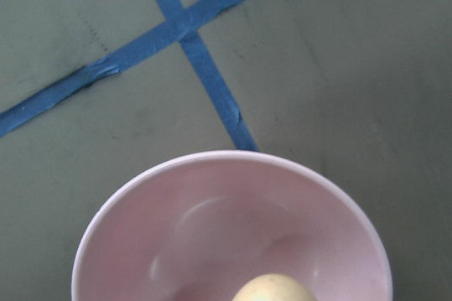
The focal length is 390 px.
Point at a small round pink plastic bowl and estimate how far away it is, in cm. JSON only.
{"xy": [205, 222], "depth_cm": 20.5}
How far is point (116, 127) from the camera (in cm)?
19.7
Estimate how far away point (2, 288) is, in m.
0.224
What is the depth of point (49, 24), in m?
0.184
